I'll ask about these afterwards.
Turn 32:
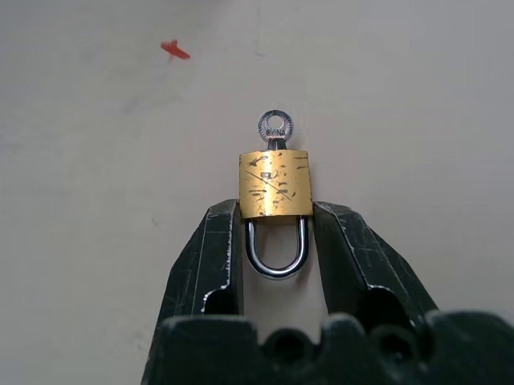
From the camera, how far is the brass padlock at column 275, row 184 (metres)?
0.099

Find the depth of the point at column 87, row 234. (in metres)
0.114

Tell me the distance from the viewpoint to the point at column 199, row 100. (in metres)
0.131

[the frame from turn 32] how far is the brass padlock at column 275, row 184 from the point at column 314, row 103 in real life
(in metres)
0.044

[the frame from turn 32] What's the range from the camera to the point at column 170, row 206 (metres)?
0.115

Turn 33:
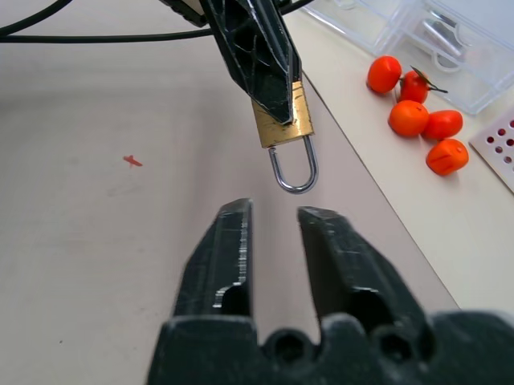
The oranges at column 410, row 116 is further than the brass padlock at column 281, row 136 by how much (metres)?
0.218

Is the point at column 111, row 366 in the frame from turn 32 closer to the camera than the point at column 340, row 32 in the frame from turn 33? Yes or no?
Yes.

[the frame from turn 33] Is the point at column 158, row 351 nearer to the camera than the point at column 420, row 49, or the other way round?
point at column 158, row 351

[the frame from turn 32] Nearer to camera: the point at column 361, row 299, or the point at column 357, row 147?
point at column 361, row 299

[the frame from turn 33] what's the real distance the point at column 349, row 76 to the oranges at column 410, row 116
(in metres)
0.091

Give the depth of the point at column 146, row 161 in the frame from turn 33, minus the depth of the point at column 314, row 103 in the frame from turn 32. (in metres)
0.123

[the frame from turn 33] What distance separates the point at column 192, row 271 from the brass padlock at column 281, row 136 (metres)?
0.077

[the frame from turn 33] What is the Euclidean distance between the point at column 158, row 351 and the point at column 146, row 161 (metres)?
0.210

